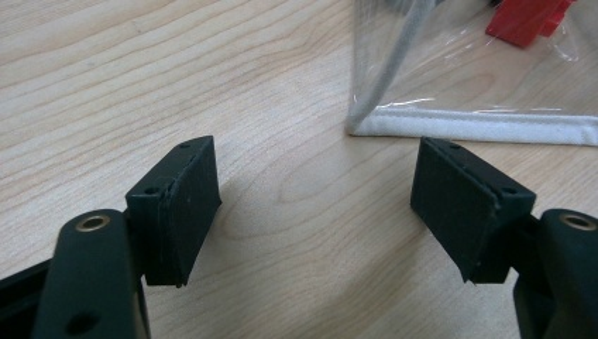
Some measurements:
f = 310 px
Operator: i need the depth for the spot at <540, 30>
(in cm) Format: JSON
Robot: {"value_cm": 13.3}
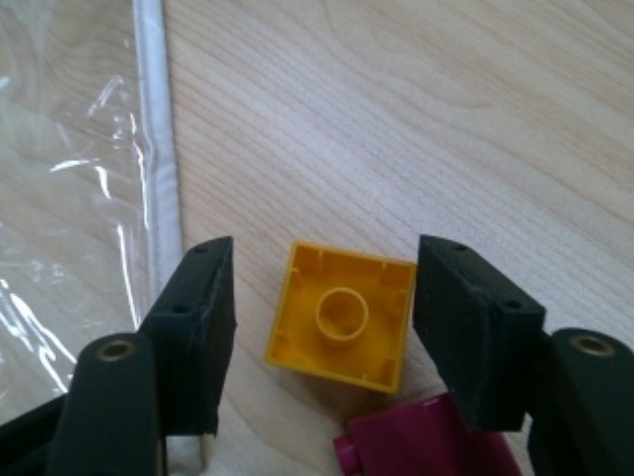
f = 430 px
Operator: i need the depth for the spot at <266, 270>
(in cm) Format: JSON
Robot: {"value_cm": 13.3}
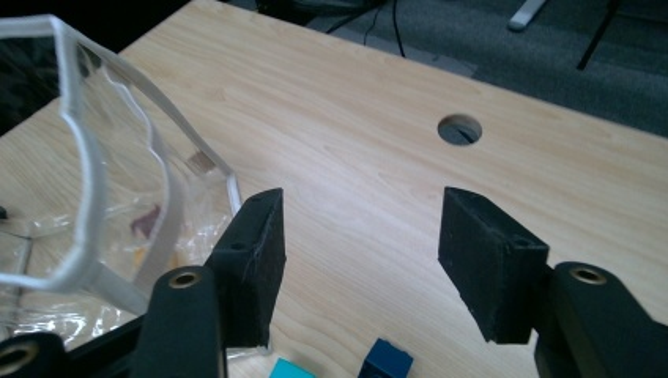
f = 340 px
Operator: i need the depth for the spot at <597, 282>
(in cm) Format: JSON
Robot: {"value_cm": 6.2}
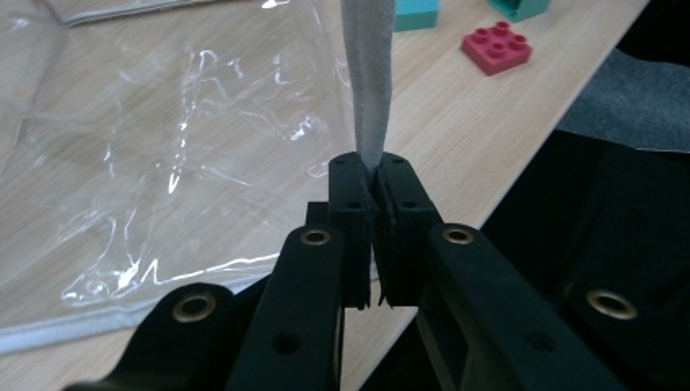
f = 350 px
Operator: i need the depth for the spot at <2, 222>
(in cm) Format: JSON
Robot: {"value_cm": 17.8}
